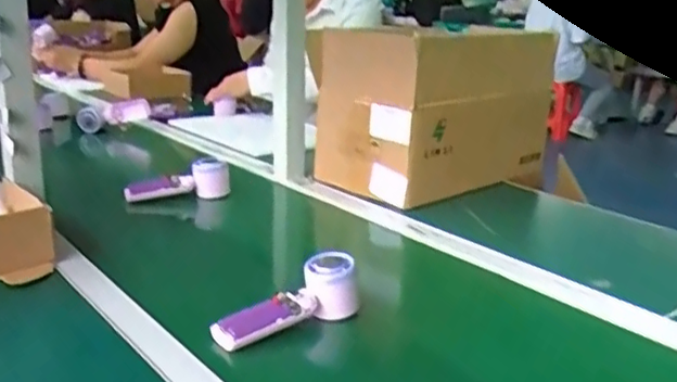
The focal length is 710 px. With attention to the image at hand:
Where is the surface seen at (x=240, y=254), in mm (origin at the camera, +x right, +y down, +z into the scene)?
(-180, 116, 1294)

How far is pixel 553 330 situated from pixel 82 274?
601mm

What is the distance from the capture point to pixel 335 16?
1783 millimetres

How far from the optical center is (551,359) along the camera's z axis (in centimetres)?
90.8

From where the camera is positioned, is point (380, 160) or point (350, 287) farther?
point (380, 160)

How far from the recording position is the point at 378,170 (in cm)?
112.1

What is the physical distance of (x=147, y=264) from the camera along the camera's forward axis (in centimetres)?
118.5

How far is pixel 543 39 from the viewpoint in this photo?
1.246m

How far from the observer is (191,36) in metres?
2.203

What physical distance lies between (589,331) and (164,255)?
2.245 feet

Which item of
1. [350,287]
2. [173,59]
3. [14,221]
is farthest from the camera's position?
[173,59]

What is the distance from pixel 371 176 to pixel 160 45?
123.3 cm

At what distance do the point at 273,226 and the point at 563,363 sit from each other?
58.9cm

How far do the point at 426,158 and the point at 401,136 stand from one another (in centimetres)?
5.9

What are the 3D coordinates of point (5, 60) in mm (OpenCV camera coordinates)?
(-423, -166, 898)

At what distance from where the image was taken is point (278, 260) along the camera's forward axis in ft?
4.415

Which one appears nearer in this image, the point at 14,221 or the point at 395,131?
the point at 14,221

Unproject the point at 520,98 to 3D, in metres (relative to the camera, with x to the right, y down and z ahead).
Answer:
(0.313, -0.160, 1.217)

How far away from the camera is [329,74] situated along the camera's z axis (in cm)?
117.7

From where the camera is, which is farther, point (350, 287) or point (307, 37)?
point (307, 37)

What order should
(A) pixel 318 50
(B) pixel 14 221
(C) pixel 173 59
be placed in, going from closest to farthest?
(B) pixel 14 221, (A) pixel 318 50, (C) pixel 173 59

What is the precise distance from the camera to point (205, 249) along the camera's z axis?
1220mm

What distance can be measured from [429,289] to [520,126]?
0.401m
